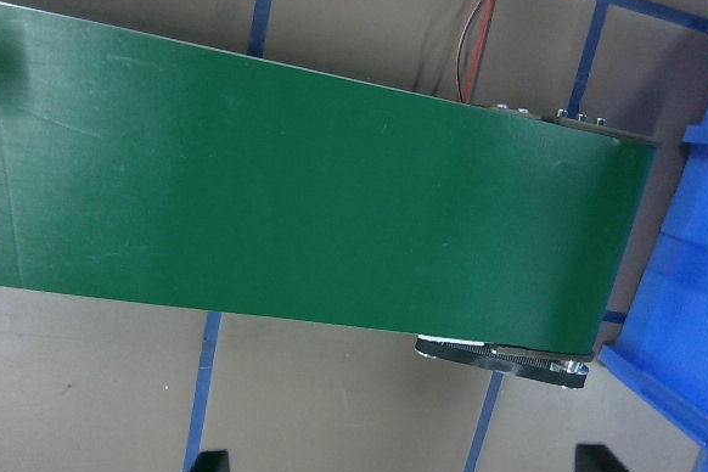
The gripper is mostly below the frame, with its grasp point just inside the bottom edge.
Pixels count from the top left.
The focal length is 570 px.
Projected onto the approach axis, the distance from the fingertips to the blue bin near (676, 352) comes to 10.2 in.
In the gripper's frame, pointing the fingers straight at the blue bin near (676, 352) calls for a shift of 8.9 in right and 1.7 in down.
